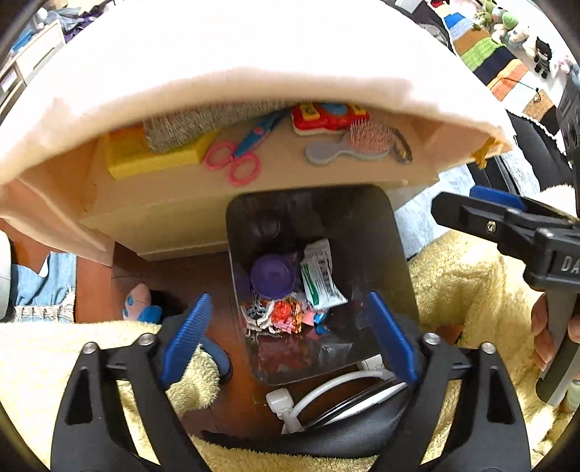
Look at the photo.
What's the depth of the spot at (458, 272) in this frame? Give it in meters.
Depth: 0.249 m.
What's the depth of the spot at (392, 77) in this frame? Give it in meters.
Depth: 0.100 m.
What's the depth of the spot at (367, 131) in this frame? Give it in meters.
Depth: 0.263 m.
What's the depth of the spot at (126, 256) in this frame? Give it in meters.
Depth: 0.384 m.
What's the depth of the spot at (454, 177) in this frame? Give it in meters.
Depth: 0.628 m.
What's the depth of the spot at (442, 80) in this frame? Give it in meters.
Depth: 0.109 m.
